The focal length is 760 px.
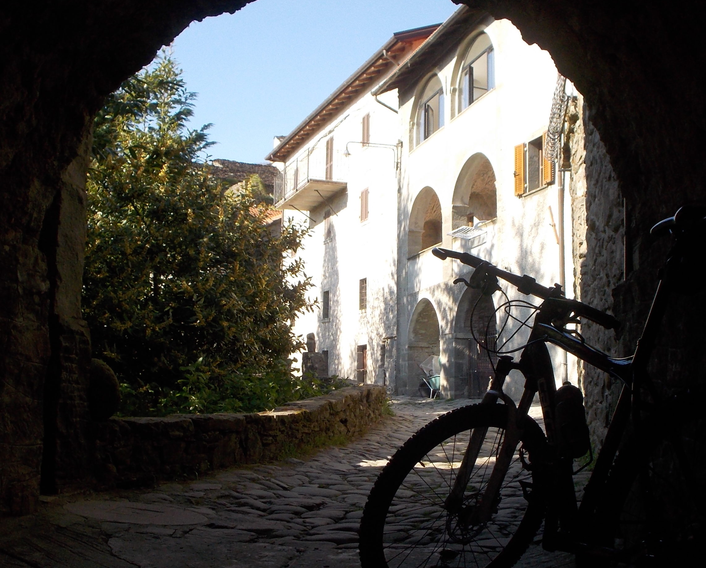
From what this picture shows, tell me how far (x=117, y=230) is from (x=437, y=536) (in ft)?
20.8

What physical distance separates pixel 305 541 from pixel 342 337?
22.3m

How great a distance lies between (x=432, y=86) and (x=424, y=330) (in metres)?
6.69

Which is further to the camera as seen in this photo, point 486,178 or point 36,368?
point 486,178

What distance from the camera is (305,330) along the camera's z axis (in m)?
30.5

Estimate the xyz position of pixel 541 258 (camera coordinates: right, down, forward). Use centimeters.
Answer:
(371, -50, 1492)

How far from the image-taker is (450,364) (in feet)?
61.7

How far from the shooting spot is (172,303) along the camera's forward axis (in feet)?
27.1

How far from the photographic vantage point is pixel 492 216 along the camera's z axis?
1960cm

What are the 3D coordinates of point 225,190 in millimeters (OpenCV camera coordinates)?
(-1671, -1221, 9932)

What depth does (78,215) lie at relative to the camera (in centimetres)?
486

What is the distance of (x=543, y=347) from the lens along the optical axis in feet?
8.75

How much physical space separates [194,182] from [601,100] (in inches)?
258

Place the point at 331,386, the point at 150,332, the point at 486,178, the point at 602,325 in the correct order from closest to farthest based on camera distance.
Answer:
the point at 602,325, the point at 150,332, the point at 331,386, the point at 486,178

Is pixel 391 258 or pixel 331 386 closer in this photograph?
pixel 331 386

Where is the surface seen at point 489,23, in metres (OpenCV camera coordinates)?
(3.06, -5.85, 17.01)

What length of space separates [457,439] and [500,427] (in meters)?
0.18

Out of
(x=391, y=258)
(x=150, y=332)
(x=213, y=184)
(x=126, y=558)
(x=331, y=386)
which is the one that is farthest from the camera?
(x=391, y=258)

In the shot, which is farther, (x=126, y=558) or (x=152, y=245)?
(x=152, y=245)

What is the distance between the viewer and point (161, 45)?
3.84 meters

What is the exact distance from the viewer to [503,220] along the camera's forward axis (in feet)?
54.3

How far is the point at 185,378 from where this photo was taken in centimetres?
807

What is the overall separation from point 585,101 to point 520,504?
1943 mm
